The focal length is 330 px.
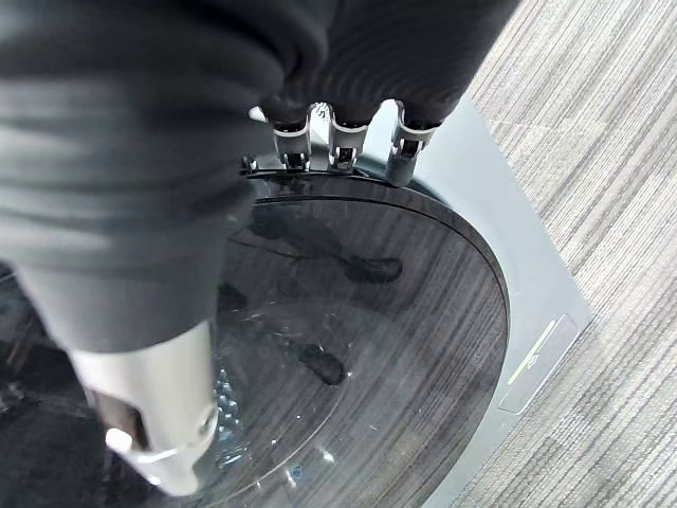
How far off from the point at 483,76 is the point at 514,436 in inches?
29.96

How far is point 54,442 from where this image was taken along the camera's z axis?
156mm

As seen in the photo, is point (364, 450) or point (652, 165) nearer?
point (364, 450)

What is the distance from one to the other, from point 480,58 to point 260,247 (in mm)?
114

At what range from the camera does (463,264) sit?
9.09 inches

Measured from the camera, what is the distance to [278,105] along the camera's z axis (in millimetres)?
96

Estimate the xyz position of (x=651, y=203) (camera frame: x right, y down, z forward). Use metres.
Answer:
(0.492, -0.099, 0.490)

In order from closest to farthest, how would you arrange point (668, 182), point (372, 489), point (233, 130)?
1. point (233, 130)
2. point (372, 489)
3. point (668, 182)

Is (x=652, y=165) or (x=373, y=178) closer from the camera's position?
(x=373, y=178)

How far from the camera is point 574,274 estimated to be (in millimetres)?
527

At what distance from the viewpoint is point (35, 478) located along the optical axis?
0.536 feet

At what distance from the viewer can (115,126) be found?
0.045 metres

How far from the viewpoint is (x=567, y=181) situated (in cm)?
58.1

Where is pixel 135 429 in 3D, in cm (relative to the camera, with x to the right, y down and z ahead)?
(-3.9, 3.3, 7.0)

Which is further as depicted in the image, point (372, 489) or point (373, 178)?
point (372, 489)

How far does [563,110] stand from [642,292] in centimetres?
37.2

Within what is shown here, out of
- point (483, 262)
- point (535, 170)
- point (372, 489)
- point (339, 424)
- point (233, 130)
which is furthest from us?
point (535, 170)

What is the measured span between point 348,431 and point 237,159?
0.307 meters

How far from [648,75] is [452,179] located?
61.1 cm

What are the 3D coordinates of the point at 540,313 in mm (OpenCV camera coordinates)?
(274, 55, 416)

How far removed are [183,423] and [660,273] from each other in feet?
2.075

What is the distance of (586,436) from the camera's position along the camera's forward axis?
45.4 cm

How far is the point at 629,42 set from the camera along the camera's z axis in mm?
586
